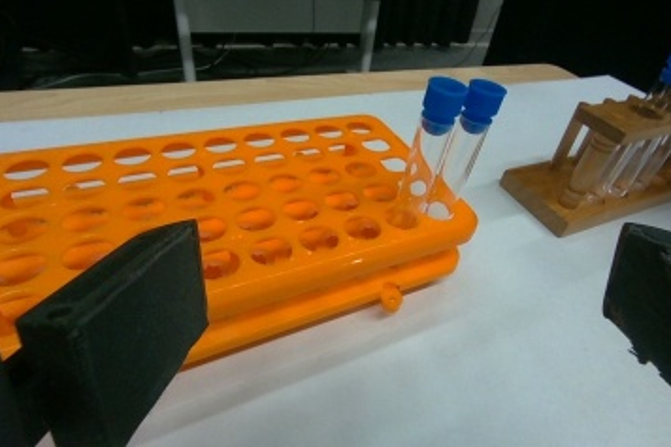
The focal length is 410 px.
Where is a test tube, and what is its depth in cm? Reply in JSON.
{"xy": [487, 93], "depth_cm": 16.9}
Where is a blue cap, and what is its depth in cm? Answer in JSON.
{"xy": [443, 97], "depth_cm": 15.7}
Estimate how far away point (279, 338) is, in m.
0.20
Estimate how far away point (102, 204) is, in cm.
18.4
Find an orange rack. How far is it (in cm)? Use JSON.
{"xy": [283, 187], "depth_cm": 21.6}
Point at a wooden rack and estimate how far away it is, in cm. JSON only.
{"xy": [549, 187], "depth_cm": 31.3}
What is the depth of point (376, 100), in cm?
41.5
